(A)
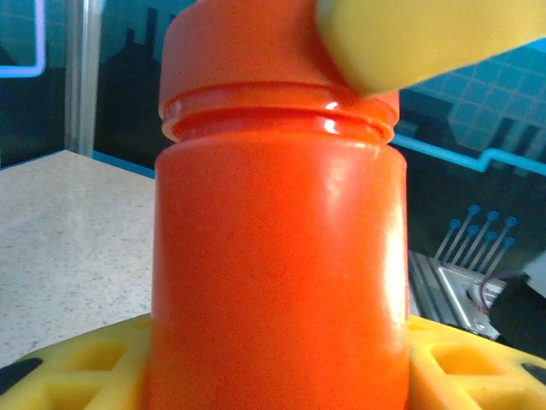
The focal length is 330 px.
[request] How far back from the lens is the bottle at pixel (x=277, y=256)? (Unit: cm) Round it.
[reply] 5
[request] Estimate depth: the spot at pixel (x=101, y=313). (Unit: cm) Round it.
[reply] 35
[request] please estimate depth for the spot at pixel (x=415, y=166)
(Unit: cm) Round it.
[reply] 62
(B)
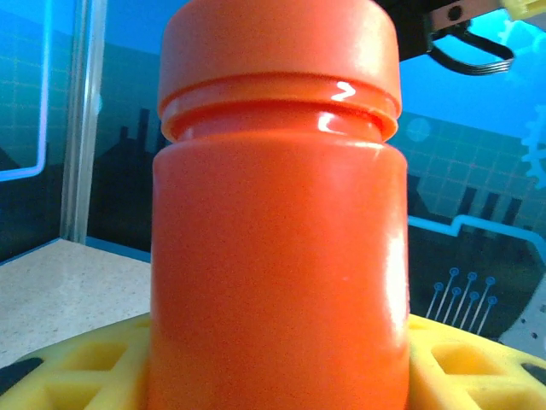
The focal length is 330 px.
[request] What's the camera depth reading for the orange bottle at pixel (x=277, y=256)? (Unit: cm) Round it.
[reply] 5
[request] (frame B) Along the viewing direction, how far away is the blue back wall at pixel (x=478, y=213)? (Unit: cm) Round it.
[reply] 64
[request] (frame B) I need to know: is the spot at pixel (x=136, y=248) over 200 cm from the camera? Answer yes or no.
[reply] no
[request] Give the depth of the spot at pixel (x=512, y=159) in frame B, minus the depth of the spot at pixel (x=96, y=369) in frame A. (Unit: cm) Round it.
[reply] 54
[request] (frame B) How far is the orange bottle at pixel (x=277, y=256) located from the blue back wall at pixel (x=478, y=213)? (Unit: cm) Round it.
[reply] 71
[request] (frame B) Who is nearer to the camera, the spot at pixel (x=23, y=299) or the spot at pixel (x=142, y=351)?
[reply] spot at pixel (x=142, y=351)
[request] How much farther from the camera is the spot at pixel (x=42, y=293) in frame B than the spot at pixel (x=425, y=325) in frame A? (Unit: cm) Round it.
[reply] 44
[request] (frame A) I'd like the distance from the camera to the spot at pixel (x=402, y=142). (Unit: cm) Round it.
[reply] 61
